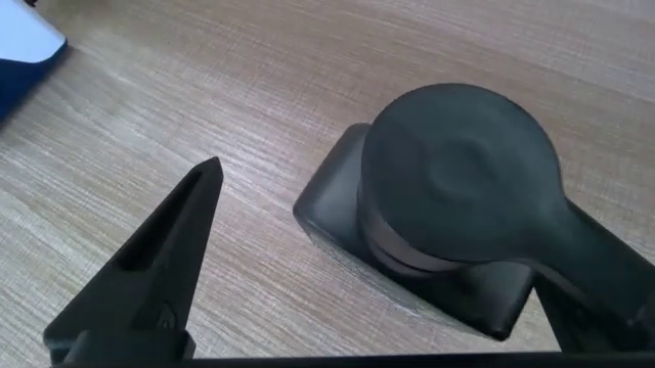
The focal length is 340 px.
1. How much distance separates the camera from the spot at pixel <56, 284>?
7.0 inches
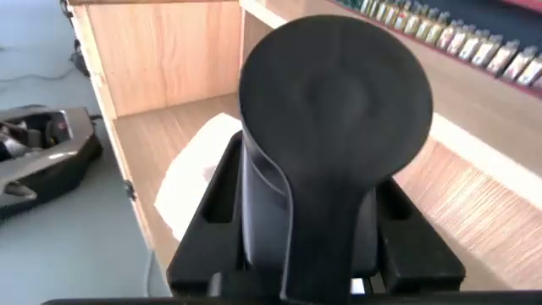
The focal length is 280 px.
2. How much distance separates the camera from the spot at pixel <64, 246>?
44.4 inches
